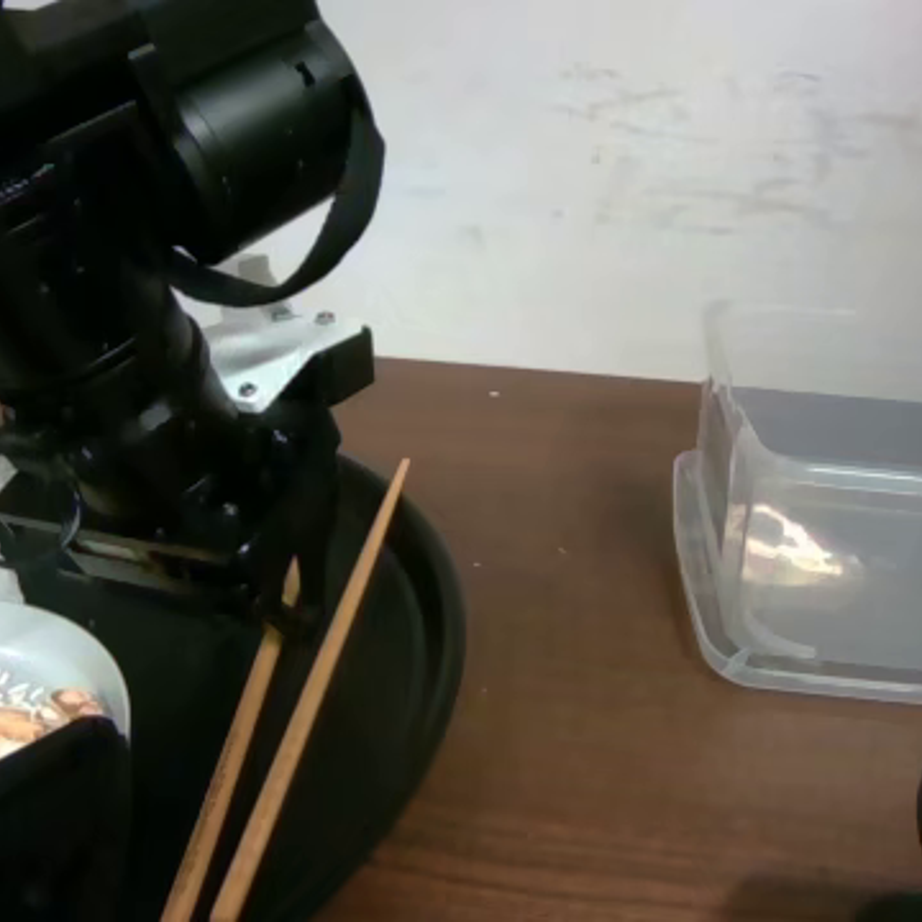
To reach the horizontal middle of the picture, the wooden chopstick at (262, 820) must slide right.
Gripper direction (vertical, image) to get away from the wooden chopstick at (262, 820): up.
